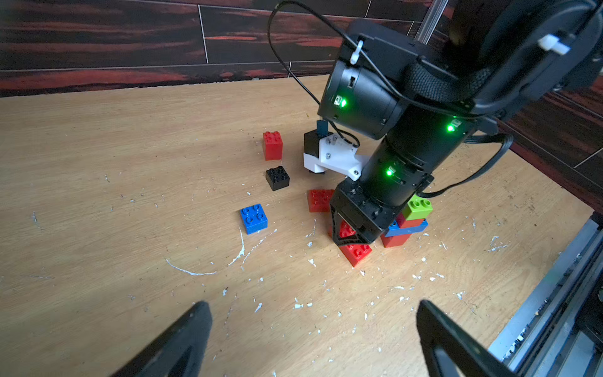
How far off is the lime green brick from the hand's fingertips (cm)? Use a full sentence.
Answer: Right now, the lime green brick is 23.3 cm from the gripper tips.
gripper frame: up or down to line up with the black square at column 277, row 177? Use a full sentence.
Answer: For pointing at the black square at column 277, row 177, the required vertical shift in gripper coordinates is down.
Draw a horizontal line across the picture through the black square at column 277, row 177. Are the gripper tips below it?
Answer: Yes.
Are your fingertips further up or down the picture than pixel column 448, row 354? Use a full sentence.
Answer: The fingertips are further up in the picture.
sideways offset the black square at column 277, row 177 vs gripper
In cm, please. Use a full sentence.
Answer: In the left-right direction, the black square at column 277, row 177 is displaced from the claw by 5.1 cm to the left.
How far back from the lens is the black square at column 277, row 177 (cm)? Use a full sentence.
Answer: The z-distance from the camera to the black square at column 277, row 177 is 36.2 cm.
